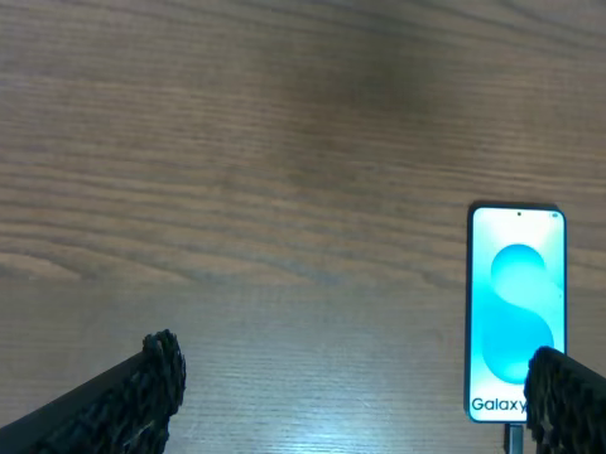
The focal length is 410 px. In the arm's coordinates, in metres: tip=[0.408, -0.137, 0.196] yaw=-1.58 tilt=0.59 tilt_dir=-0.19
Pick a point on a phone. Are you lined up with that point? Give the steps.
Phone: pixel (516, 232)
Spot straight below the gripper: (318, 307)
Gap right in the image ≈ 0.145 m
Gap up in the image ≈ 0.055 m
Image right, in the arm's axes = (cos(yaw), sin(yaw)) = (cos(-1.58), sin(-1.58)) = (-0.009, -1.000)
Image up, in the arm's axes = (-sin(yaw), cos(yaw)) = (1.000, -0.009)
Move = gap right × image right + gap up × image up = 0.145 × (-0.009, -1.000) + 0.055 × (1.000, -0.009) = (0.054, -0.145) m
Goal = tip + move = (0.408, -0.137) + (0.054, -0.145) = (0.462, -0.282) m
Distance to move = √(0.054² + (-0.145)²) = 0.155 m
Lined up (within 0.02 m)? 0.155 ≥ 0.02, so no
